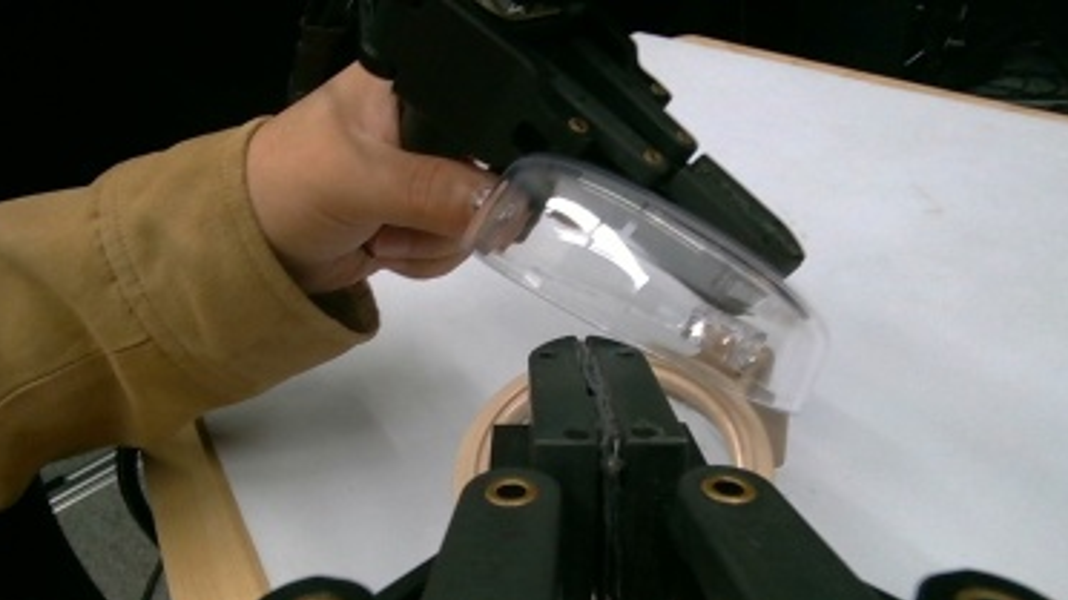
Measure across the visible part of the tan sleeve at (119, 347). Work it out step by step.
True span ≈ 10.3 cm
Edges: (53, 193), (159, 438)
Apparent span = √((159 - 53)² + (438 - 193)²) = 267 px
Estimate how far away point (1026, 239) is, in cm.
31.1
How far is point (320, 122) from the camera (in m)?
0.196
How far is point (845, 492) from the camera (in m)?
0.233
